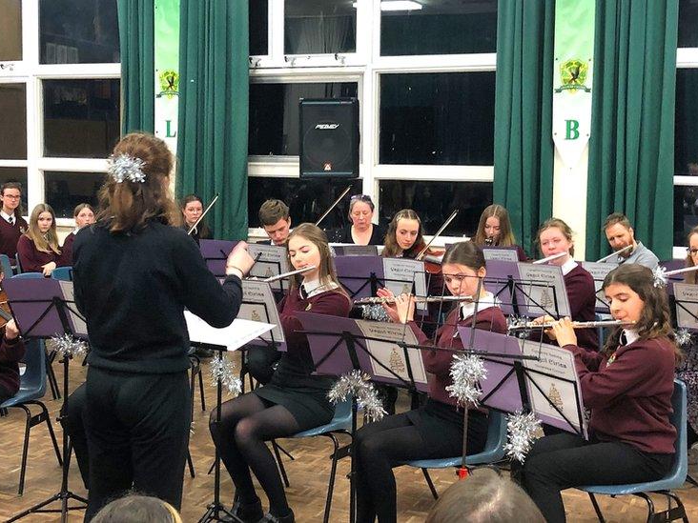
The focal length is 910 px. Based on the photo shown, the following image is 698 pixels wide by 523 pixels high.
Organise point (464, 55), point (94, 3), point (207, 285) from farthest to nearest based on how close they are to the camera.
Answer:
point (94, 3), point (464, 55), point (207, 285)

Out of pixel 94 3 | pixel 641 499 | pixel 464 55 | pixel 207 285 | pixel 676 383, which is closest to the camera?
pixel 207 285

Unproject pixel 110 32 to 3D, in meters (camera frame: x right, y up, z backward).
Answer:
(-2.21, 2.12, -8.41)

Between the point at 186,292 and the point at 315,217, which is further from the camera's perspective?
the point at 315,217

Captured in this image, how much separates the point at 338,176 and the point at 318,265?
3391mm

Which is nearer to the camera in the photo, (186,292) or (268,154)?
(186,292)

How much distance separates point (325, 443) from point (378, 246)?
5.61 ft

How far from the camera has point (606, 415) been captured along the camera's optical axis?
3.17 m

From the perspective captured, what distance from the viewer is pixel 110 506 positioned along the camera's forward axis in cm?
141

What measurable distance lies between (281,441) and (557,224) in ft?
6.39

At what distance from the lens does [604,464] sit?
10.0 ft

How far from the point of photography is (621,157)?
254 inches

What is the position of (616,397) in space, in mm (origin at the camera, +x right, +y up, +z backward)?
(902, -460, -3074)

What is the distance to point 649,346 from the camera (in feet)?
10.1

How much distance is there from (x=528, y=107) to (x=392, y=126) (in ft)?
4.35

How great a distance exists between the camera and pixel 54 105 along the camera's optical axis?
8771 millimetres

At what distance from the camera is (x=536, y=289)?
460 cm

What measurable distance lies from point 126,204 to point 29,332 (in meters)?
1.59

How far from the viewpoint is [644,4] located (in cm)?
632

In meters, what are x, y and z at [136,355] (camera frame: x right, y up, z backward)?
(-0.60, -0.27, -2.55)

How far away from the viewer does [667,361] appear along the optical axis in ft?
10.1

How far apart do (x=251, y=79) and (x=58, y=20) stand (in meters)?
2.17

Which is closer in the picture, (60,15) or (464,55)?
(464,55)
